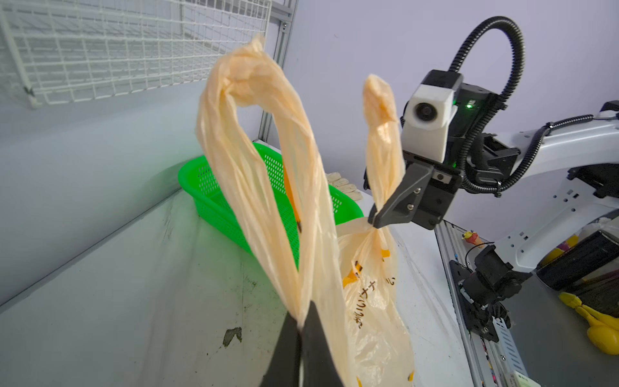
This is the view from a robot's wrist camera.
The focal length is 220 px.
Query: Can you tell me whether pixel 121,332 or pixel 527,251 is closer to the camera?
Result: Pixel 121,332
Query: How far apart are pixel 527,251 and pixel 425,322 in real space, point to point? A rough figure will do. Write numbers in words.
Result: Ten inches
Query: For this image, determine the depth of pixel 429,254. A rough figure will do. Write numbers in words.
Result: Twenty-six inches
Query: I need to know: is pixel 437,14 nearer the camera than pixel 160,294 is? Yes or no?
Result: No
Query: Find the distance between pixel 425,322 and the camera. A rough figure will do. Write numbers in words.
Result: Nineteen inches
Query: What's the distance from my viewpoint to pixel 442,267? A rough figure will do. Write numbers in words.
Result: Twenty-five inches
